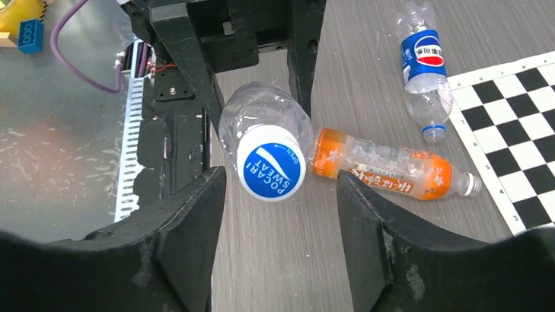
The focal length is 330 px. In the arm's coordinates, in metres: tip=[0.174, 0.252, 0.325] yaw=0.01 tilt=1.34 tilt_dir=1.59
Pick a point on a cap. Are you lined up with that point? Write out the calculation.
Cap: at (271, 162)
Spot straight below the gripper: (278, 175)
Error right in the image ≈ -0.003 m
Error up in the image ≈ 0.000 m
Image right, in the arm's axes = (cos(yaw), sin(yaw)) = (cos(0.01), sin(0.01)) = (1.000, 0.010)
Image up, in the arm's axes = (-sin(yaw), cos(yaw)) = (-0.010, 1.000)
Move = error right × image right + error up × image up = -0.003 × (1.000, 0.010) + 0.000 × (-0.010, 1.000) = (-0.003, 0.000) m
Goal = tip + move = (0.174, 0.252) + (-0.003, 0.000) = (0.171, 0.252) m
Distance to move = √((-0.003)² + 0.000²) = 0.003 m
Lined up (within 0.02 m)? 0.003 < 0.02, so yes
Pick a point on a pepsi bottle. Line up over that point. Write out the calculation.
Pepsi bottle: at (418, 31)
Spot straight below the gripper: (278, 175)
Error right in the image ≈ 0.194 m
Error up in the image ≈ 0.315 m
Image right, in the arm's axes = (cos(yaw), sin(yaw)) = (cos(0.01), sin(0.01)) = (1.000, 0.010)
Image up, in the arm's axes = (-sin(yaw), cos(yaw)) = (-0.010, 1.000)
Move = error right × image right + error up × image up = 0.194 × (1.000, 0.010) + 0.315 × (-0.010, 1.000) = (0.191, 0.317) m
Goal = tip + move = (0.174, 0.252) + (0.191, 0.317) = (0.365, 0.569) m
Distance to move = √(0.191² + 0.317²) = 0.370 m
Lined up already (within 0.02 m)? 0.370 ≥ 0.02, so no
